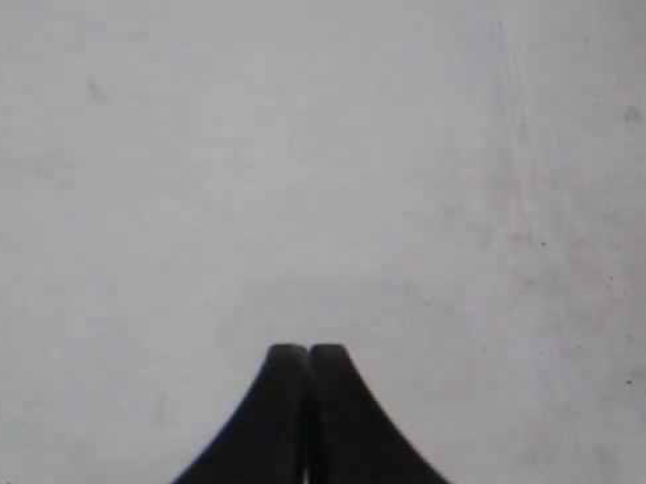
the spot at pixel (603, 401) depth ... 233 millimetres
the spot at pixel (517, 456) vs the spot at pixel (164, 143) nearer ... The spot at pixel (517, 456)
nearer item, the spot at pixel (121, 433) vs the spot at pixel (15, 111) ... The spot at pixel (121, 433)
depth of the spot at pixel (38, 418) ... 203 millimetres
